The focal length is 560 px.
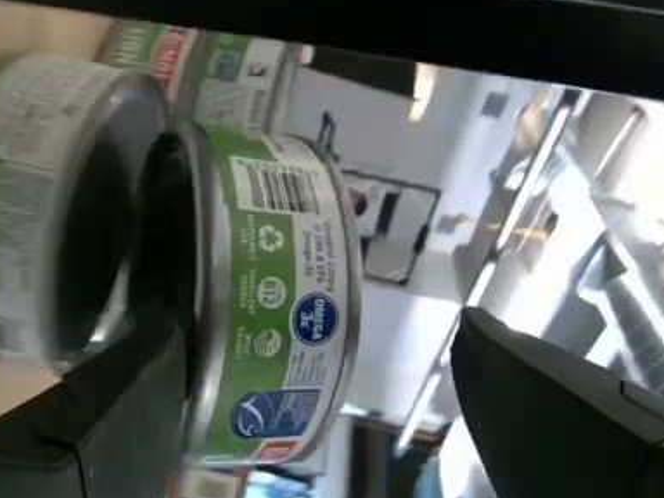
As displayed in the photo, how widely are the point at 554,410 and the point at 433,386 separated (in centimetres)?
413.2

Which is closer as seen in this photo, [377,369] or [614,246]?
[614,246]

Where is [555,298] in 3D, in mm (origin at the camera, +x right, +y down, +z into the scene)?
(1223, 271, 3256)

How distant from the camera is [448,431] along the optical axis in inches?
161.04

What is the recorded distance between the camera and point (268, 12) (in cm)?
7.0

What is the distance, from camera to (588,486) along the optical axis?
71 millimetres

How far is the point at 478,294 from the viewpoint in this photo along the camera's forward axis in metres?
3.808

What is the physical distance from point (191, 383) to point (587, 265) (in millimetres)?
3236

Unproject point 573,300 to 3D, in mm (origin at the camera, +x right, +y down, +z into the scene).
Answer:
(1273, 271, 3152)

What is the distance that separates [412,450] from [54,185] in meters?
4.479

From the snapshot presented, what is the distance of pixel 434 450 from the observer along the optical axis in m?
4.239

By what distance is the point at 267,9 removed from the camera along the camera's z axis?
0.070m

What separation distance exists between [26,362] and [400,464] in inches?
175.28

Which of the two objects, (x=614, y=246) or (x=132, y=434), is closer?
(x=132, y=434)

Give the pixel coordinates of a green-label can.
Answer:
(270,313)

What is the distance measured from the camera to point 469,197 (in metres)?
3.741

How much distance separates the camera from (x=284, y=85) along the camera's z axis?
193 mm

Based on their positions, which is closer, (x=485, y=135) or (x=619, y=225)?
(x=619, y=225)
